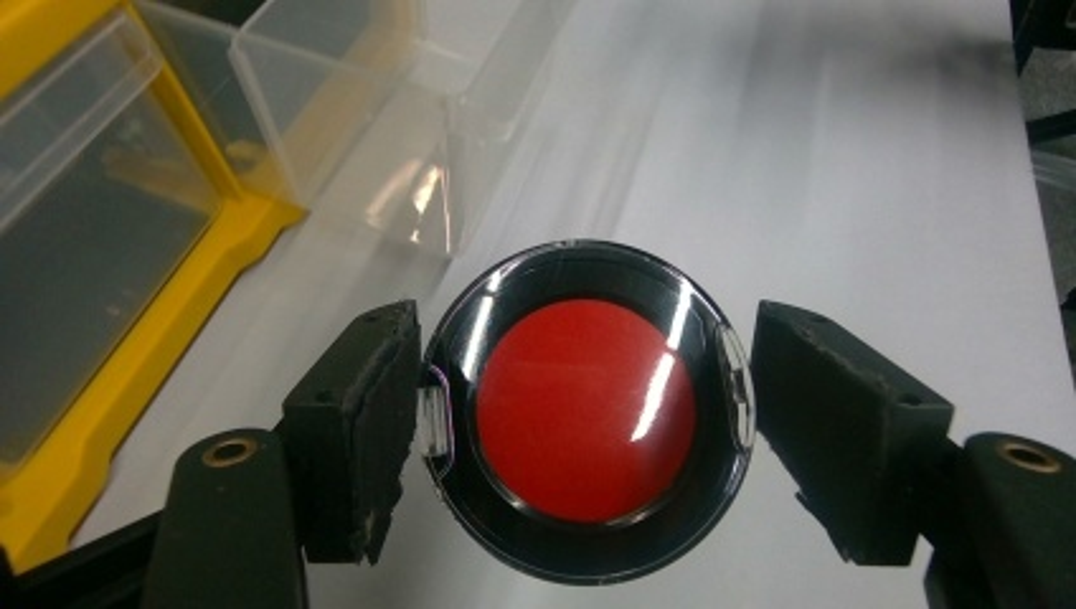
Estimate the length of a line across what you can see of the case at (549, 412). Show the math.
Real size ≈ 5.1 cm
Endpoints: (422, 412), (752, 412)
Size in the image = 752 - 422 = 330 px
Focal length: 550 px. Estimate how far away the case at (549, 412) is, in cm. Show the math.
Depth = focal length * real size / size in the image = 550 * 5.1 / 330 = 8.5 cm
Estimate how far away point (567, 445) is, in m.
0.084
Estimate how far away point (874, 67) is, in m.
0.329
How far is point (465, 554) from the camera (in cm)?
18.8
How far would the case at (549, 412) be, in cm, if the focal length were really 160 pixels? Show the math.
Depth = focal length * real size / size in the image = 160 * 5.1 / 330 = 2.5 cm
